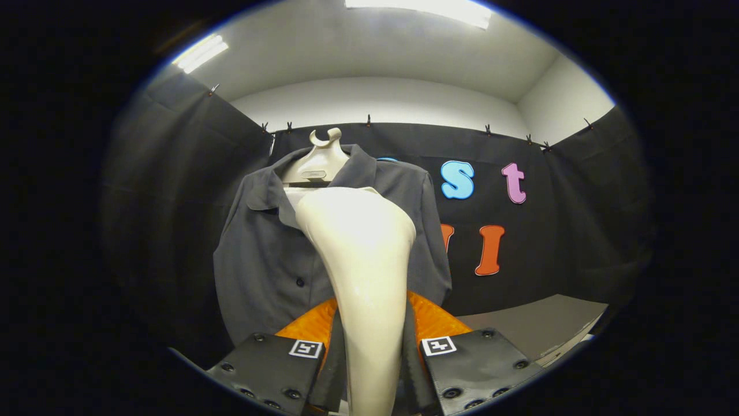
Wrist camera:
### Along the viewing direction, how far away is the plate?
plate not found

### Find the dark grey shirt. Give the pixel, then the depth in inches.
(259, 259), 11.1 in

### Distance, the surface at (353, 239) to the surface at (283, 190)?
around 10.1 in

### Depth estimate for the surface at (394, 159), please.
around 42.6 in

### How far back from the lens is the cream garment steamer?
around 4.2 in

